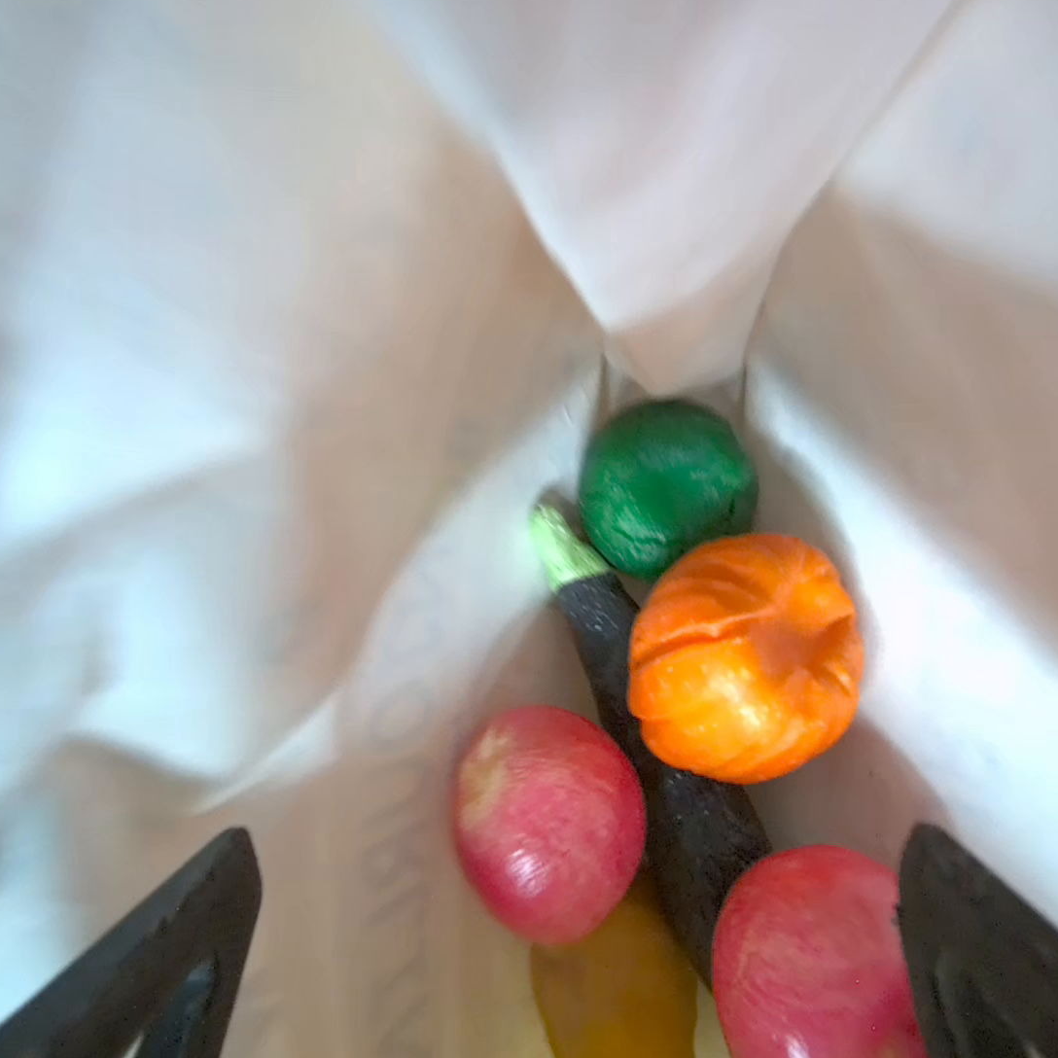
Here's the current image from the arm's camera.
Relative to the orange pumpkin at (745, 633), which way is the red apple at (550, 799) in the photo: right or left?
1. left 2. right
1
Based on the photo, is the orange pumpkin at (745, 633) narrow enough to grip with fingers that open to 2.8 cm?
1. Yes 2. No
2
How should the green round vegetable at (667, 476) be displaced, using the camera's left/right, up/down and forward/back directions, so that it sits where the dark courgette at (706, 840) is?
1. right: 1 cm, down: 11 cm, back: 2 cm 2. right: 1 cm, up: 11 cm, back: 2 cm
1
